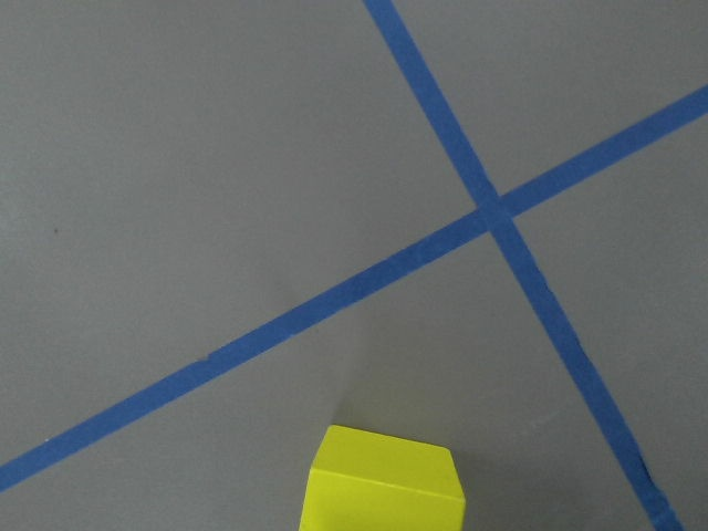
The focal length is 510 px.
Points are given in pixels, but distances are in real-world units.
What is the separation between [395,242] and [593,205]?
0.080 m

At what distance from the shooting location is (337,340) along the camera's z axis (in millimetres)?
212

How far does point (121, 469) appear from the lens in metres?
0.219

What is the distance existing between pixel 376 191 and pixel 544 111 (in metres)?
0.074

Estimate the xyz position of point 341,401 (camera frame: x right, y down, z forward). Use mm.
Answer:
(-5, 55, 213)

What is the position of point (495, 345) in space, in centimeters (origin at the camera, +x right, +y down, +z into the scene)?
(5.7, 3.2, 20.8)

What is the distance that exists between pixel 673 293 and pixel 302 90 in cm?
17.0

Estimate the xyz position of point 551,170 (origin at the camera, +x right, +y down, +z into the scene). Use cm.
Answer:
(7.9, -3.9, 20.6)

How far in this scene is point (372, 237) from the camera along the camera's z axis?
0.211 meters

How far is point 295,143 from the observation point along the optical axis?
212mm

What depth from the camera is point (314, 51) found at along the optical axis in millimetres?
211

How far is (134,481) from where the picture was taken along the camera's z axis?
0.718ft

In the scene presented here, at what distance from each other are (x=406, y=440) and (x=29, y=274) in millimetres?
174

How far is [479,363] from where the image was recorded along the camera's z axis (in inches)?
8.22

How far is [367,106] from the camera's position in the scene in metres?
0.210

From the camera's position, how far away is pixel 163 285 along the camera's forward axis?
21.6 cm

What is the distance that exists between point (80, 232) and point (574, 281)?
20.6cm
